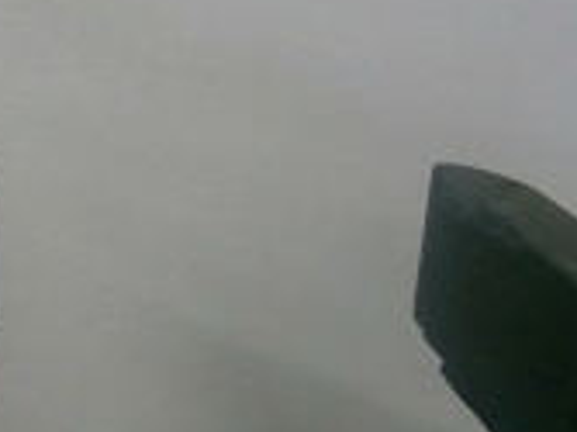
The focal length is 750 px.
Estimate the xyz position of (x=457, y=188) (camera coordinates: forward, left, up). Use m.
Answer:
(0.097, -0.020, 0.003)

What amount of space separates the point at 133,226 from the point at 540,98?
99 mm

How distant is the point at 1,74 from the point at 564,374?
13.6 centimetres

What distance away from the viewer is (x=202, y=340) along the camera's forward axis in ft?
0.473

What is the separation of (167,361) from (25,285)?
32 mm

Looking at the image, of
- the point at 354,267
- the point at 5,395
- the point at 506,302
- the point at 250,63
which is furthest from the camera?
the point at 250,63

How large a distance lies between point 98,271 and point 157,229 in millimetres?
15

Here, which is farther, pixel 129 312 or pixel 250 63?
pixel 250 63

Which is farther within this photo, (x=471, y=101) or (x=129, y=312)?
(x=471, y=101)

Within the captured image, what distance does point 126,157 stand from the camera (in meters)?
0.161

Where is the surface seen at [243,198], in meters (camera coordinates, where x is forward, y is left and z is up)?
(0.161, 0.010, 0.004)

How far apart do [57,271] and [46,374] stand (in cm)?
2.1

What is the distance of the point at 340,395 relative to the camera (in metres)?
0.144

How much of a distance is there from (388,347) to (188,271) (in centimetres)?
4.1

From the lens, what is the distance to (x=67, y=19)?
176 millimetres

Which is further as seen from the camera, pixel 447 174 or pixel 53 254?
pixel 53 254

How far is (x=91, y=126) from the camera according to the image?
0.536ft

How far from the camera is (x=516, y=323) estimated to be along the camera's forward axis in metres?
0.086

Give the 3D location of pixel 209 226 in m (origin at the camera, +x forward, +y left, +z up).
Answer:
(0.156, 0.017, -0.002)

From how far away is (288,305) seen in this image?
15.0 cm

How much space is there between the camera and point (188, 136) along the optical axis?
0.544 ft

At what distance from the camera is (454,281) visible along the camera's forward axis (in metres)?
0.096

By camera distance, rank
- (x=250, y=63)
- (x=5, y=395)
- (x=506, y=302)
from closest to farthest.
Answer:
(x=506, y=302) < (x=5, y=395) < (x=250, y=63)
